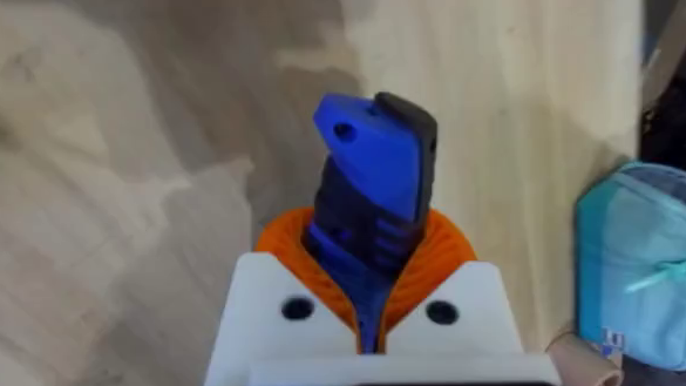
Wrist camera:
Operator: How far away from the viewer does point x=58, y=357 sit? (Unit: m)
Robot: 0.227
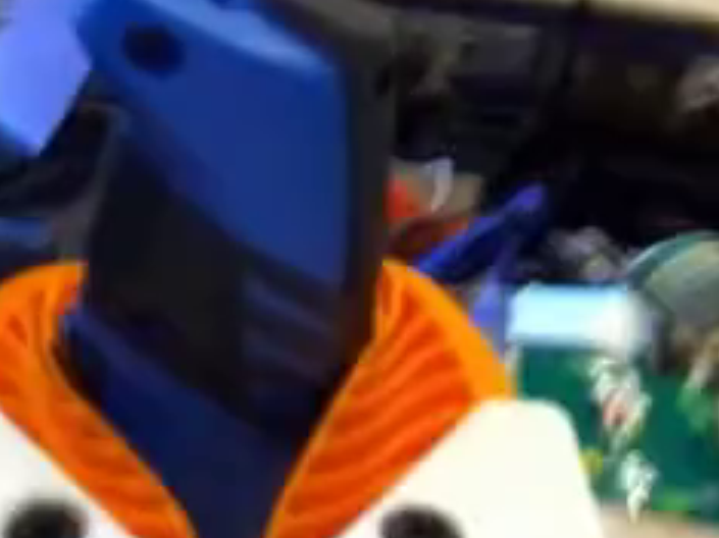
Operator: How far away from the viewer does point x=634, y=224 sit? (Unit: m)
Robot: 2.299
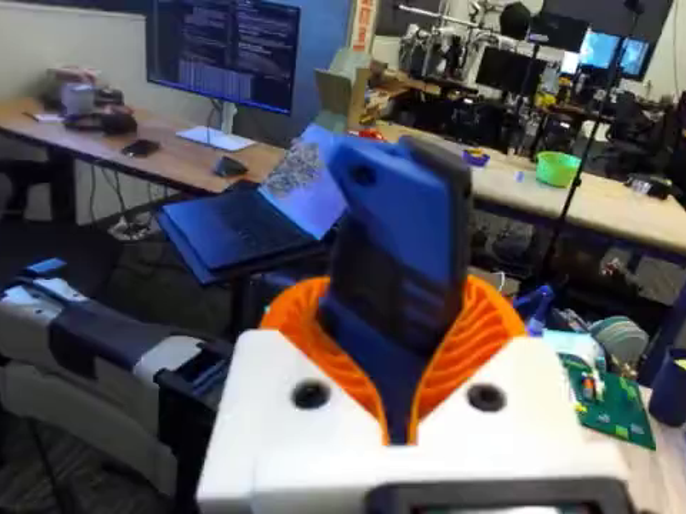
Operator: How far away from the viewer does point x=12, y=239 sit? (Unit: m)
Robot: 1.837
